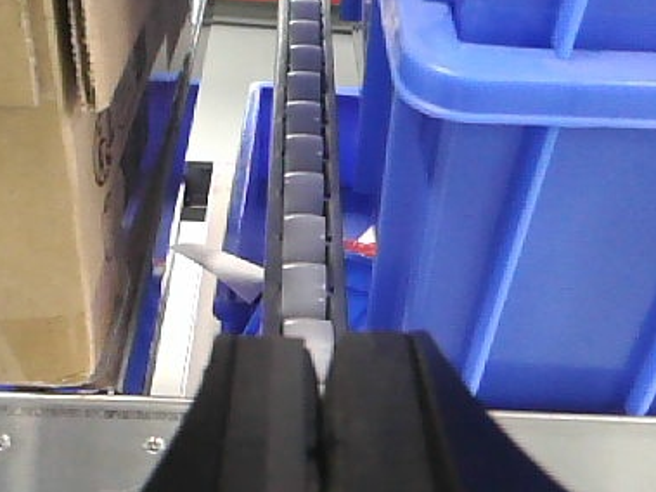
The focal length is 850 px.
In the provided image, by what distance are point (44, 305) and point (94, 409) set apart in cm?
5.9

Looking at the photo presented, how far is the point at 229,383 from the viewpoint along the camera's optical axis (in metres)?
0.101

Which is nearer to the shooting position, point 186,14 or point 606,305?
point 606,305

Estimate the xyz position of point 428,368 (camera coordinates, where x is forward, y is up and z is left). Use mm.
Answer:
(102, -14, -12)

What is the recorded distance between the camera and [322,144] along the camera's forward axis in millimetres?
521

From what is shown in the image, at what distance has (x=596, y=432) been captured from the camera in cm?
35.5

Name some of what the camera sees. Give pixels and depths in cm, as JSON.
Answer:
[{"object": "roller track", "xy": [303, 84], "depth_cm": 57.2}]

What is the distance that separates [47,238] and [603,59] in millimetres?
185

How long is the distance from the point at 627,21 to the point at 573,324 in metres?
0.123

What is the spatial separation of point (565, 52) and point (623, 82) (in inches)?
0.72

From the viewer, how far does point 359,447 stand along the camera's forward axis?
3.55 inches

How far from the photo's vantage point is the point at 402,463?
8.8cm

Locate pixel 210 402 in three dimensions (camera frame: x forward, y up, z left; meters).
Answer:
(0.098, -0.017, 0.013)

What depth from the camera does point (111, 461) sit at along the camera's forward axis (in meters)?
0.363

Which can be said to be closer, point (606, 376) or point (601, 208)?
point (601, 208)

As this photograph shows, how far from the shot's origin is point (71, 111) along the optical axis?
259mm

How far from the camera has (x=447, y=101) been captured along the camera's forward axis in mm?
238

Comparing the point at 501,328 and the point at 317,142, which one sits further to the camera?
the point at 317,142
